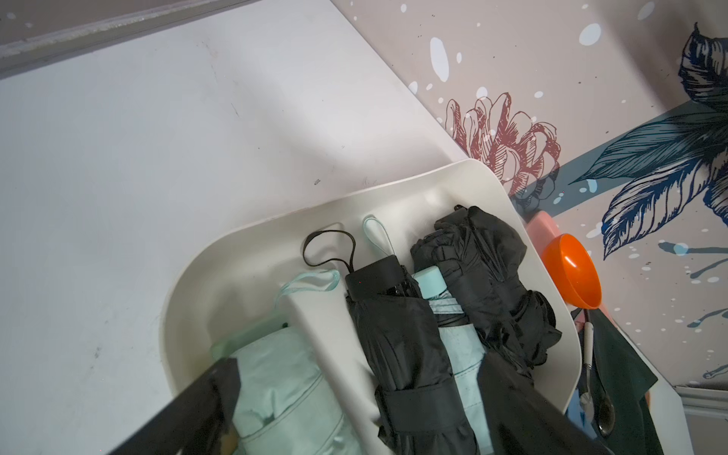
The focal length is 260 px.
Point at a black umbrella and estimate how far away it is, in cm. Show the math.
Pixel: (463, 245)
Edge pixels: (438, 221), (553, 345)
Apparent size = sqrt((553 - 438)^2 + (345 - 221)^2) = 169 px
True size: about 18.7 cm
Distance = focal length * true size / apparent size = 260 * 18.7 / 169 = 28.8 cm
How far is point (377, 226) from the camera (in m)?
0.300
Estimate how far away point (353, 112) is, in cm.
35.3
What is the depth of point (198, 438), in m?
0.075
